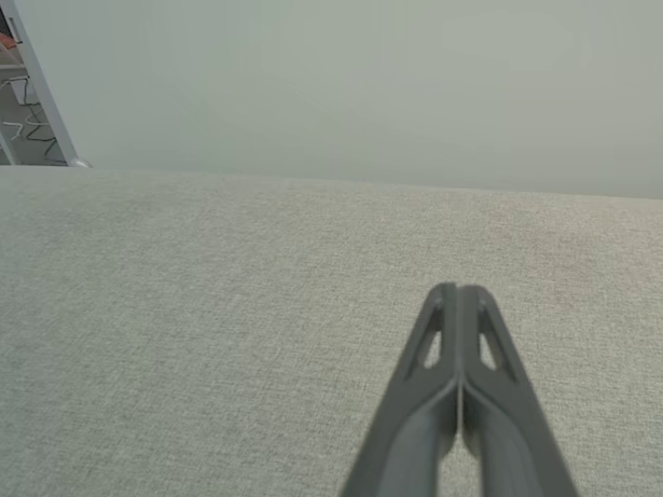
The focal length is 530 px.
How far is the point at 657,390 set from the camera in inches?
9.37

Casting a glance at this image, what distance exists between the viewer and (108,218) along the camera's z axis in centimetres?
46.3

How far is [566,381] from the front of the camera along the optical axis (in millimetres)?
252

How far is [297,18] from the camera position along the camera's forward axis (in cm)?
65.4

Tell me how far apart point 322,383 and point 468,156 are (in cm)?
46.4

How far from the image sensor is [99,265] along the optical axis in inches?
15.75

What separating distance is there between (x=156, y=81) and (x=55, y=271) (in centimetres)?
45.7

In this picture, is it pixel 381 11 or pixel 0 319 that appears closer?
pixel 0 319

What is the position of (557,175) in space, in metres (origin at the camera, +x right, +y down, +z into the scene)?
(0.282, -0.093, 0.628)

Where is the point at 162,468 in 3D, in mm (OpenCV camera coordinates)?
(-74, 98, 254)

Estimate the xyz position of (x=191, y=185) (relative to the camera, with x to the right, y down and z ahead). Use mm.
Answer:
(-125, -57, 520)

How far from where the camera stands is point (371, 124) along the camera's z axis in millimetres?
691

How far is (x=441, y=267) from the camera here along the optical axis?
34.6 centimetres

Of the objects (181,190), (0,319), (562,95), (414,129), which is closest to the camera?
(0,319)

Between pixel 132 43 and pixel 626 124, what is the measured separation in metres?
0.65

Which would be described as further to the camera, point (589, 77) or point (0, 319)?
point (589, 77)

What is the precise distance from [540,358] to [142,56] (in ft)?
2.28

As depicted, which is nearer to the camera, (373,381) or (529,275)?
(373,381)

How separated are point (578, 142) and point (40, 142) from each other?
5.599 feet

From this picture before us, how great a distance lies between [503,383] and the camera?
7.6 centimetres

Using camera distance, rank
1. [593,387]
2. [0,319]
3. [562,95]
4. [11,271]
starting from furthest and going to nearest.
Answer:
1. [562,95]
2. [11,271]
3. [0,319]
4. [593,387]

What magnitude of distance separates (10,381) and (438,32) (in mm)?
511

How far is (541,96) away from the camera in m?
0.58
